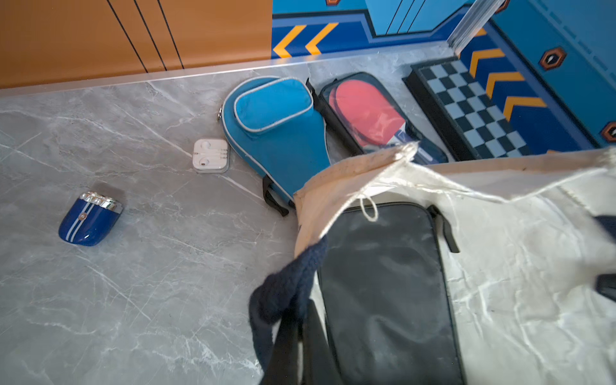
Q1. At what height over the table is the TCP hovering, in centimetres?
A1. 26.2 centimeters

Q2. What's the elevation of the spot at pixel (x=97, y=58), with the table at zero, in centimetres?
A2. 1.7 centimeters

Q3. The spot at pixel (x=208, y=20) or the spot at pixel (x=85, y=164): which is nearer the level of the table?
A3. The spot at pixel (x=85, y=164)

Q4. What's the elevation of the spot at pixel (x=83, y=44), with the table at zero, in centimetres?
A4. 4.5 centimeters

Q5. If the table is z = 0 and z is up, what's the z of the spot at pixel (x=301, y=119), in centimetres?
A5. 3.6 centimeters

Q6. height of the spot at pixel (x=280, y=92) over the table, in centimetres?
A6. 5.5 centimeters

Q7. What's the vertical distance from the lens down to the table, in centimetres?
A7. 36.9 centimeters

